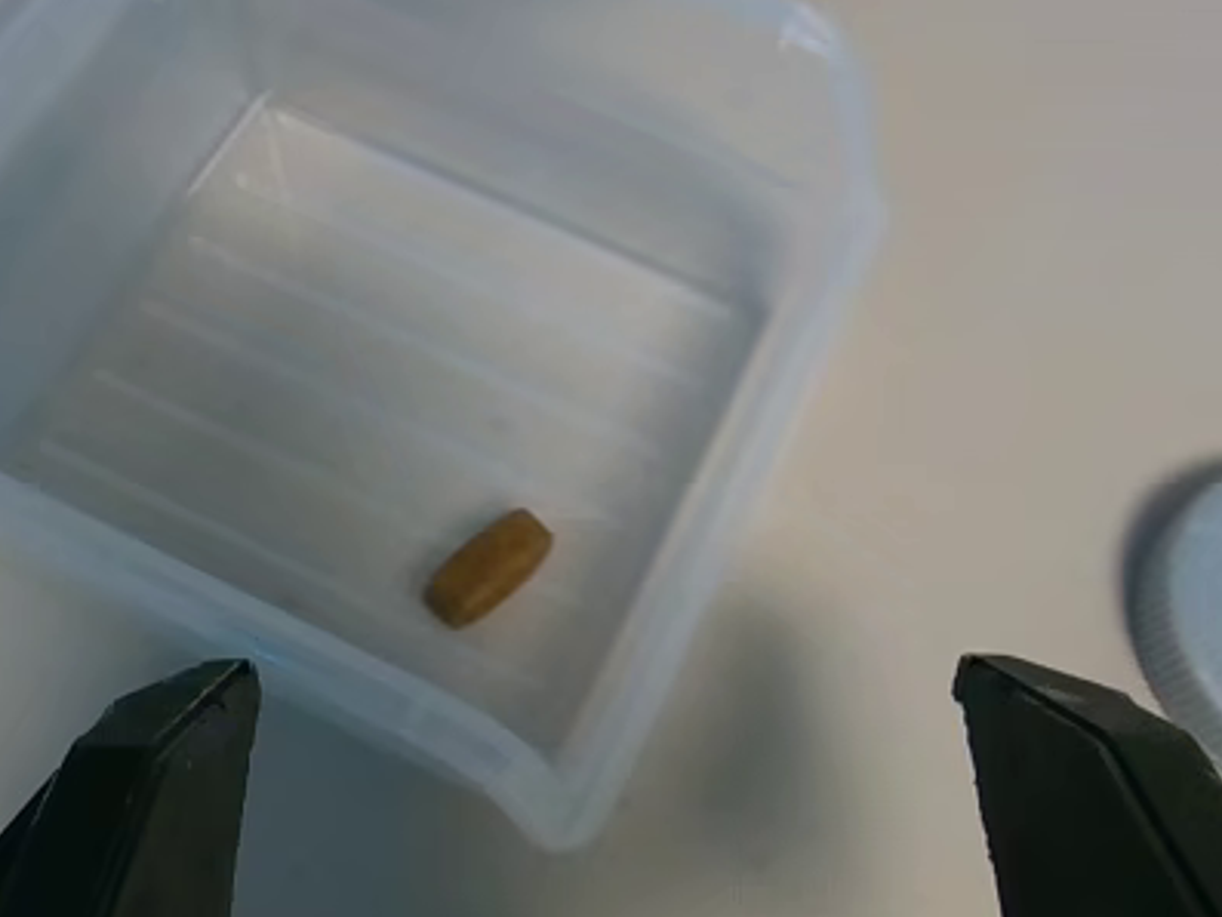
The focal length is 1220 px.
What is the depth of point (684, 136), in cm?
20.6
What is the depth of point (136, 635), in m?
0.177
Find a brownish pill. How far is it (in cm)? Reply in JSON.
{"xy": [481, 576], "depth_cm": 17.4}
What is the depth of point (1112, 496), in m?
0.192
